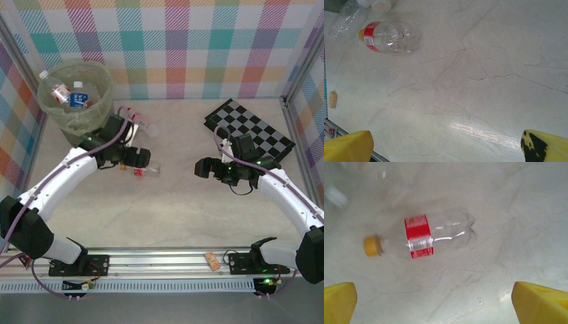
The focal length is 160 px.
How far would my fingertips travel in a straight line to get to the red-labelled bottle at (439, 235) in mm? Reply in plain English.
Answer:
Roughly 153 mm.
